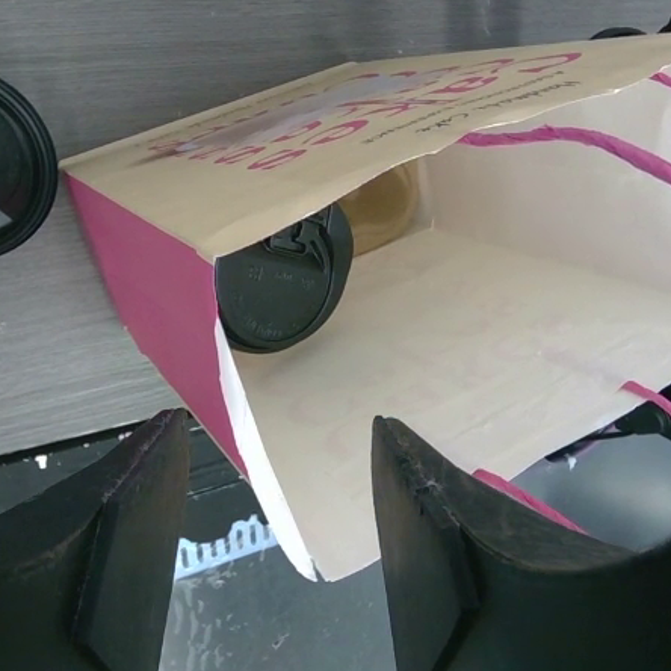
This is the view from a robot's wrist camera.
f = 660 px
what's the side-to-side gap from the fingers to the paper bag seen at (549, 333)
I need it in centimeters. 12.6 to the right
In gripper-forward terms, how far away is the paper bag seen at (549, 333) from the tips, in centimeters? 12.1
